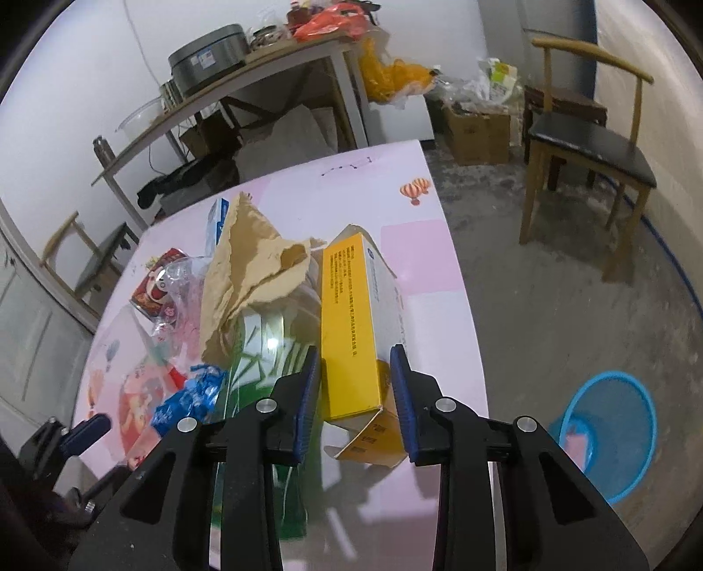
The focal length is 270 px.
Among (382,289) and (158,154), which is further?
(158,154)

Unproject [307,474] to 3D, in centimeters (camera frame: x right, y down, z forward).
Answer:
(-3.5, 12.8, 15.3)

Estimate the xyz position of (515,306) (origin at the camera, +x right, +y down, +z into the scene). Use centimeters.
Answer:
(45.3, 5.1, 68.8)

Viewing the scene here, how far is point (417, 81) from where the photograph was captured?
4.027 ft

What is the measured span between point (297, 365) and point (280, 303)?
0.133ft

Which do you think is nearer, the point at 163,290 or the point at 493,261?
the point at 163,290

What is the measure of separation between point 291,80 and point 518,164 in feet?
4.532

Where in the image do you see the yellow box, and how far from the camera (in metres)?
(352, 325), 0.128 metres

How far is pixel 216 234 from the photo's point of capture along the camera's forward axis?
10.86 inches

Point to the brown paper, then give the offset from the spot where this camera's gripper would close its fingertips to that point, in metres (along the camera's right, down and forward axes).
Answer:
[251, 268], offset (-0.078, -0.051, 0.054)

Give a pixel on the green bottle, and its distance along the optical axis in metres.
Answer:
(264, 360), 0.145 metres

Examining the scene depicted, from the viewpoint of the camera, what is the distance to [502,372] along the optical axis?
59.1 cm

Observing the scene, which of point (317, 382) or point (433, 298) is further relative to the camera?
point (433, 298)

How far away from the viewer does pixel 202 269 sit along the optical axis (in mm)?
230

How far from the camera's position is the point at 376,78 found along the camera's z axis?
3.893 ft

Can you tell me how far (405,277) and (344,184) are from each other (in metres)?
0.195

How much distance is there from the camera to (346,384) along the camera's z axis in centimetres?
11.0

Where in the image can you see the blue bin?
[611,431]

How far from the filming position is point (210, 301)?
187 mm

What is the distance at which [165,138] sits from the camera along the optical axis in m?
1.136

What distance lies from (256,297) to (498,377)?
63.0 cm
